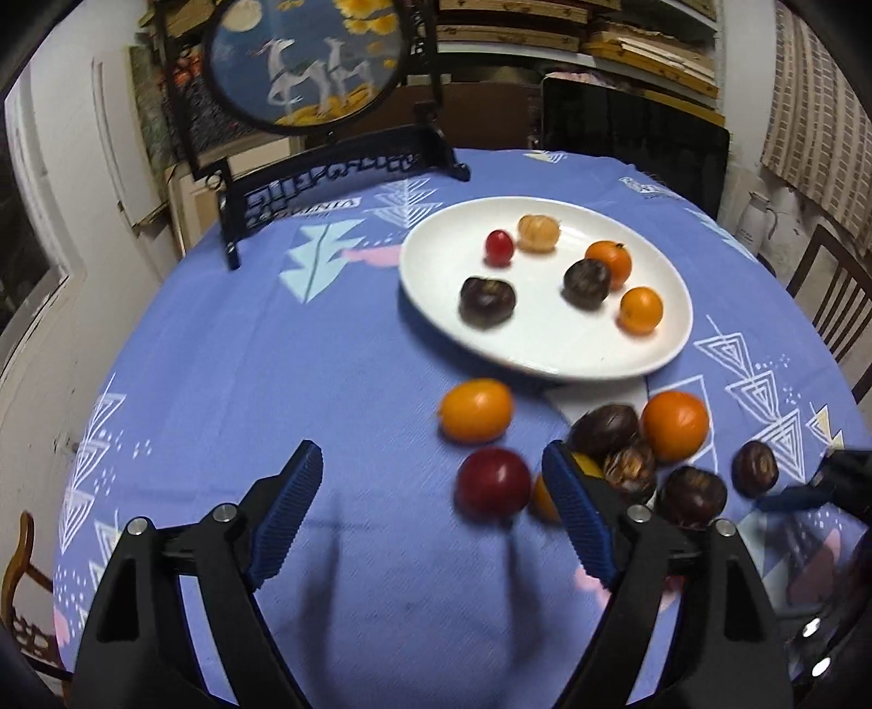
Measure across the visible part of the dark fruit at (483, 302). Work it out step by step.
Physical size ≈ 4.0 cm
Opposite edges: (460, 300), (514, 306)
Size in pixels = √((514 − 460)² + (306 − 300)²) = 54 px
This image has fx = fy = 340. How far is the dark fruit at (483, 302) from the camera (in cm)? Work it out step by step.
Depth = focal length × physical size / size in pixels = 340 × 4.0 / 54 = 25.2 cm
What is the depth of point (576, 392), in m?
0.207
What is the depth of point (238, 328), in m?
0.273
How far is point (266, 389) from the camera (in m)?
0.223
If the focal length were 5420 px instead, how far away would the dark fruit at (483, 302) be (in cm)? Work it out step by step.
Depth = focal length × physical size / size in pixels = 5420 × 4.0 / 54 = 401.5 cm
